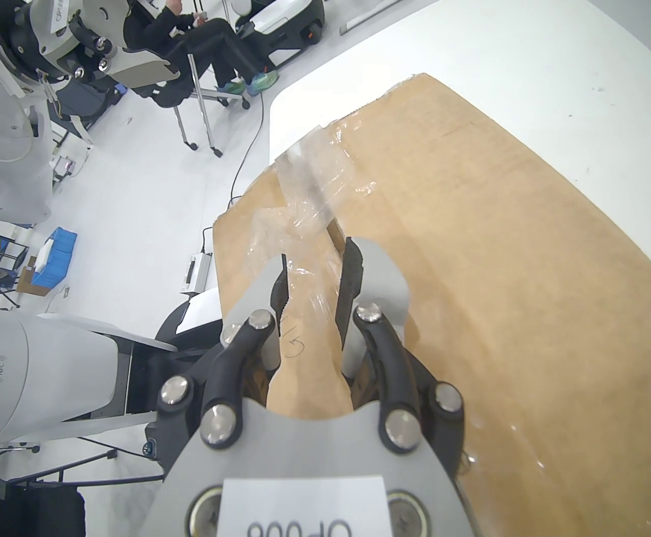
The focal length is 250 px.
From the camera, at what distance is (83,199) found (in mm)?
3153

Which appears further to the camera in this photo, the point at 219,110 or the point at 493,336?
the point at 219,110

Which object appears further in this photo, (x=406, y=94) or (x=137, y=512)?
(x=137, y=512)

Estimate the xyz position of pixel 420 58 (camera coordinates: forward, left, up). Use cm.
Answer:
(39.2, -19.0, 35.7)

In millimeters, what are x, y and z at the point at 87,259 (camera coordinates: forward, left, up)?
(2472, 2336, 54)

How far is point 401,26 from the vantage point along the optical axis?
0.443m

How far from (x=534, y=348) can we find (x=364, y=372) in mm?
82

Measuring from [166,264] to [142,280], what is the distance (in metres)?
0.279

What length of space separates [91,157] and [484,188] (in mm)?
5224

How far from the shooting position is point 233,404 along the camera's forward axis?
0.063 m

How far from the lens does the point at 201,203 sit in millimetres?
1740

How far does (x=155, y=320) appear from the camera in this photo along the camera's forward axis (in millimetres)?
1577

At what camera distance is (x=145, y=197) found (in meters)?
2.237

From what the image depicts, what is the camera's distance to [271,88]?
1.794 m

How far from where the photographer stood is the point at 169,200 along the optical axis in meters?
1.981

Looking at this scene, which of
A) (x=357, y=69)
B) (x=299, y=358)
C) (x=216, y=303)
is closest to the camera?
(x=299, y=358)

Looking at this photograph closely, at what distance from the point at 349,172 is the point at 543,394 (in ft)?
0.533

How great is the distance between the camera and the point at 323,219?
0.176 m

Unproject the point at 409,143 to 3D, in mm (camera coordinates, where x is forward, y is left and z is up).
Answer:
(161, -66, 83)

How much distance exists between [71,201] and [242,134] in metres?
3.437

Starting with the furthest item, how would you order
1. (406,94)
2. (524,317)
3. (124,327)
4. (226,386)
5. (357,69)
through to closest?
(124,327), (357,69), (406,94), (524,317), (226,386)

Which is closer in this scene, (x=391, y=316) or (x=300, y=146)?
(x=391, y=316)

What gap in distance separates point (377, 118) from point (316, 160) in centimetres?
5.7
